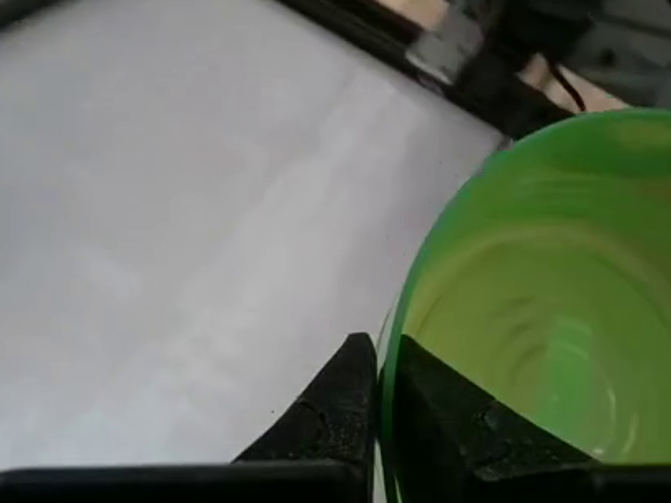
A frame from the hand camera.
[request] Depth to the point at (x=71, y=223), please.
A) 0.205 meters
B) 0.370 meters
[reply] B
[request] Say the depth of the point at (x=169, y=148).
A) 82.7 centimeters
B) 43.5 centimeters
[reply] B
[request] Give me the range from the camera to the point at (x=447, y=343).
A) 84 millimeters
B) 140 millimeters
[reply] B
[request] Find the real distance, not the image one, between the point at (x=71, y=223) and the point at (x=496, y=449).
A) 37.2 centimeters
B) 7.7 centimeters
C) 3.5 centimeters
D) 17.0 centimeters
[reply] A
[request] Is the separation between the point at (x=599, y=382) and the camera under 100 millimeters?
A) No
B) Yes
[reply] A
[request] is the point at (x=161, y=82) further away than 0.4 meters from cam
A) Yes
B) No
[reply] A
